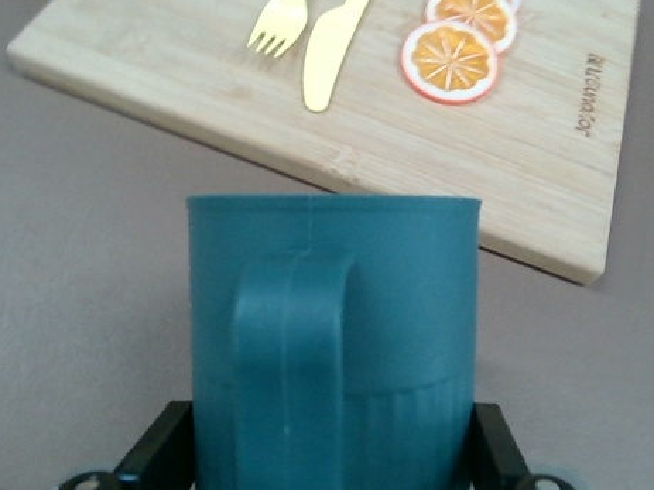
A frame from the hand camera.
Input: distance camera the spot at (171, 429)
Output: Its depth is about 14.1 cm.
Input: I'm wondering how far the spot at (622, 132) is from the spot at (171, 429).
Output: Around 29.2 cm, point to point.
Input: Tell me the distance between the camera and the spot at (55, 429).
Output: Maybe 22.7 cm.
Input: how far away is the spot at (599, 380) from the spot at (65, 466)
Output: Around 23.5 cm.
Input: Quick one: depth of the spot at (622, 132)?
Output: 30.7 cm, roughly.
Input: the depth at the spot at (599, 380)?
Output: I'd estimate 25.3 cm.
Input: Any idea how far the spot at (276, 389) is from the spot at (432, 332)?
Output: Somewhere around 4.1 cm.
